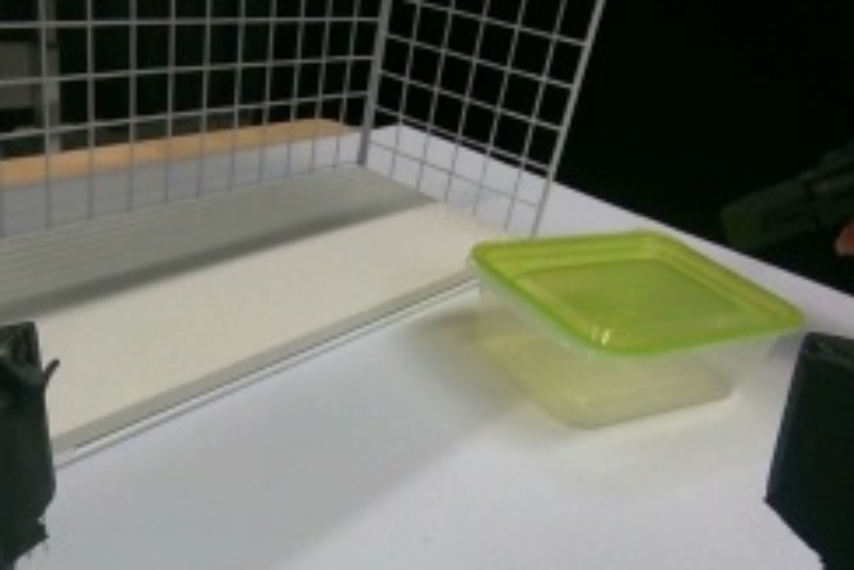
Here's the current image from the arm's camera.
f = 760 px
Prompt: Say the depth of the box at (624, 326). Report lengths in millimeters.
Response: About 330 millimeters from the camera.

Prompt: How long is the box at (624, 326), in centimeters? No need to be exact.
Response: 15 centimeters or so.

